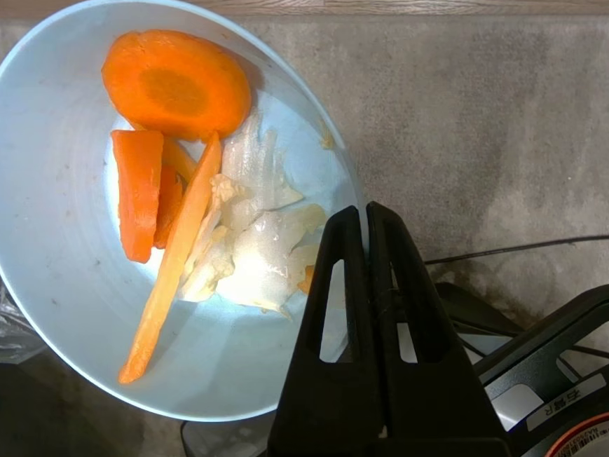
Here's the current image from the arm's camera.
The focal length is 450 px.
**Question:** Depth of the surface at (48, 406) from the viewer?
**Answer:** The distance between the lens and the surface at (48, 406) is 1008 millimetres.

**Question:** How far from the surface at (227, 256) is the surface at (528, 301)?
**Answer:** The distance of the surface at (528, 301) from the surface at (227, 256) is about 700 millimetres.

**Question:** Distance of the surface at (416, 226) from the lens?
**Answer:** The depth at the surface at (416, 226) is 723 millimetres.

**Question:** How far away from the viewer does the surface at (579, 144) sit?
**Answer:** The depth at the surface at (579, 144) is 638 millimetres.

